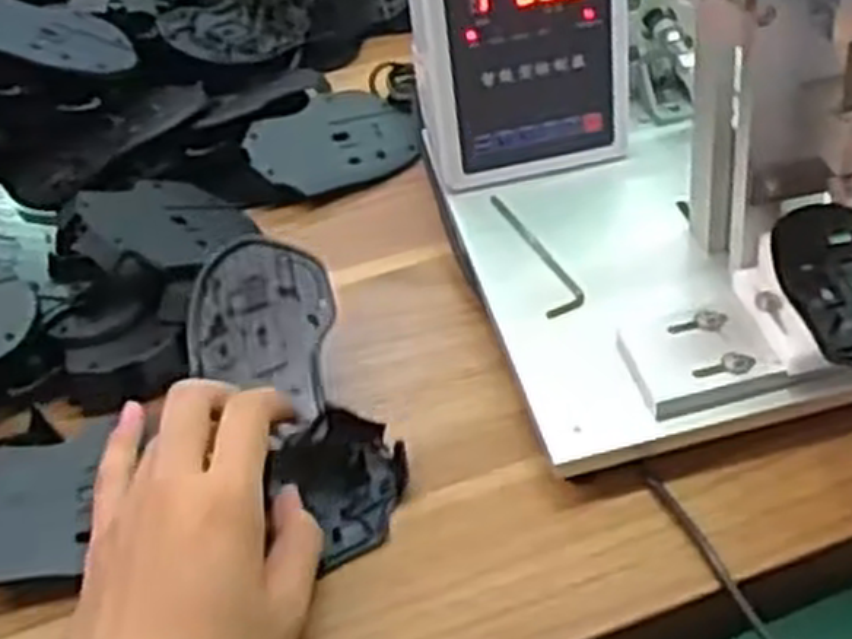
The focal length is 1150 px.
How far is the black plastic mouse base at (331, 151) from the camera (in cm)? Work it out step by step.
Edge pixels: (248, 163), (415, 119)
Physical span: about 10.7 cm
Apparent span = sqrt((415 - 248)^2 + (163 - 119)^2) = 173 px
Depth = focal length * physical span / apparent span = 1150 * 10.7 / 173 = 71.1 cm
